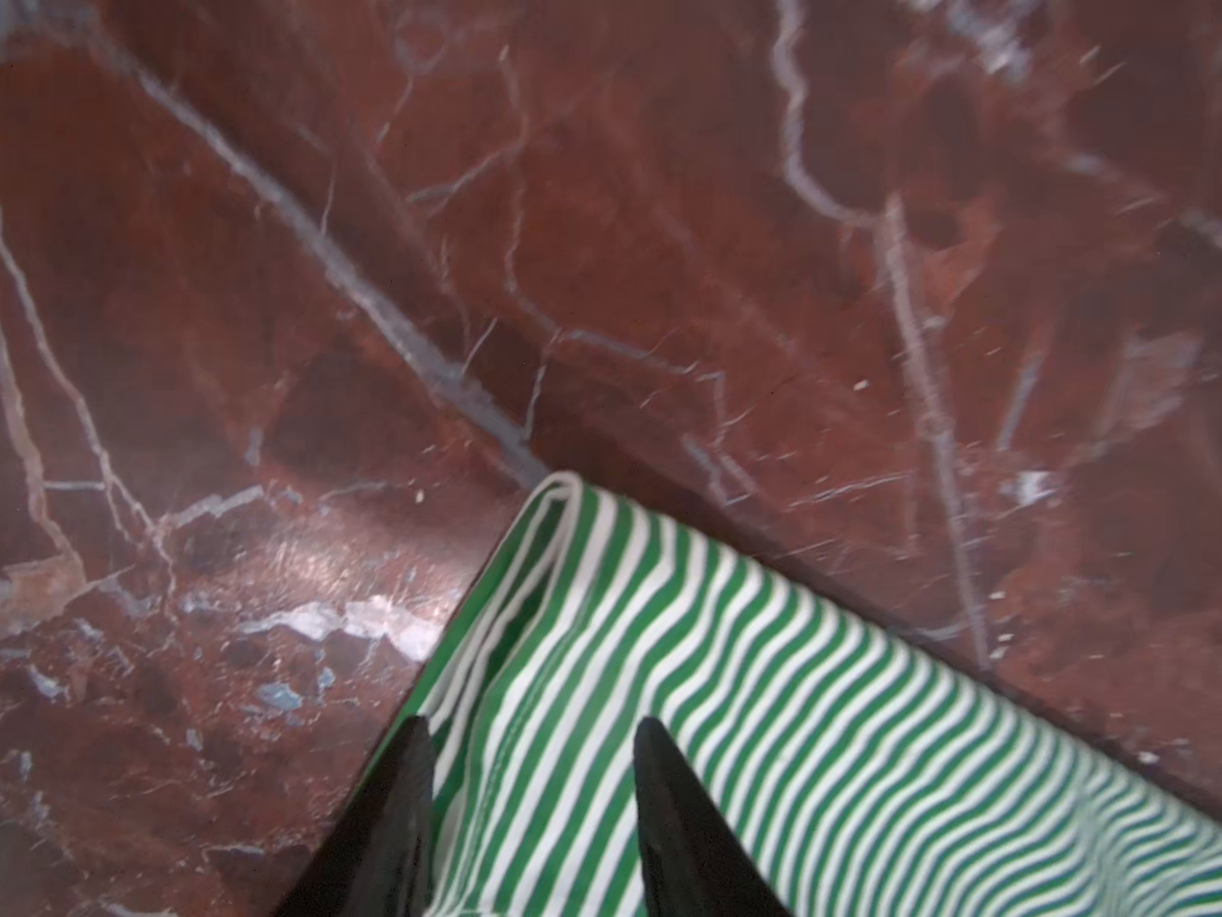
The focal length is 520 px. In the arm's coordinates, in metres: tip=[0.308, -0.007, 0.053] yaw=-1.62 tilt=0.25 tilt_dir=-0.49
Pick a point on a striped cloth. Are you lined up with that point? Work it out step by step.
Striped cloth: pixel (901, 797)
Where the gripper would land: (514, 613)
Gap right in the image ~ 0.123 m
Gap up in the image ~ -0.066 m
Image right, in the arm's axes = (cos(yaw), sin(yaw)) = (cos(-1.62), sin(-1.62)) = (-0.049, -0.999)
Image up, in the arm's axes = (-sin(yaw), cos(yaw)) = (0.999, -0.049)
Move = gap right * image right + gap up * image up = 0.123 * (-0.049, -0.999) + (-0.066) * (0.999, -0.049) = (-0.072, -0.120) m
New position = tip + move = (0.308, -0.007) + (-0.072, -0.120) = (0.236, -0.127) m
Length of the move = sqrt((-0.072)**2 + (-0.120)**2) = 0.140 m
Lined up (within 0.02 m)? 0.140 >= 0.02, so no
